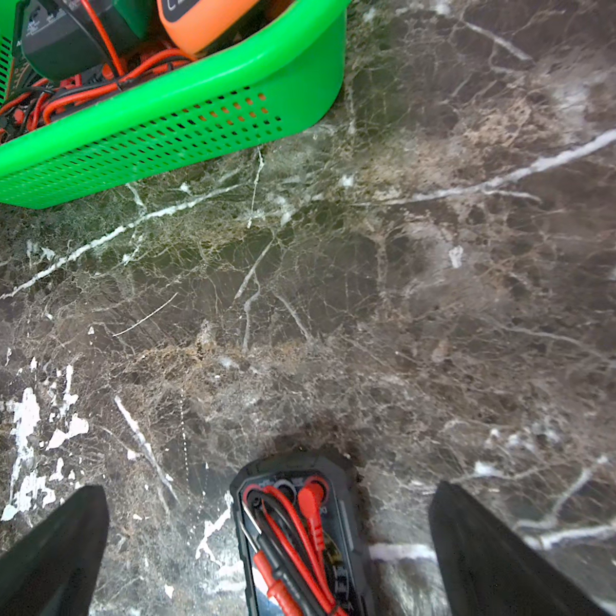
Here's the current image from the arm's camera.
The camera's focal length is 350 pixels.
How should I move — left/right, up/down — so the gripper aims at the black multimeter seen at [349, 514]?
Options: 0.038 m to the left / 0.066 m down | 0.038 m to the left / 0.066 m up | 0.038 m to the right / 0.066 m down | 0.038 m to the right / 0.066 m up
0.038 m to the right / 0.066 m down
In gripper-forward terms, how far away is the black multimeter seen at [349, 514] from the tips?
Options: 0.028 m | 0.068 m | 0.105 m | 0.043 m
0.043 m
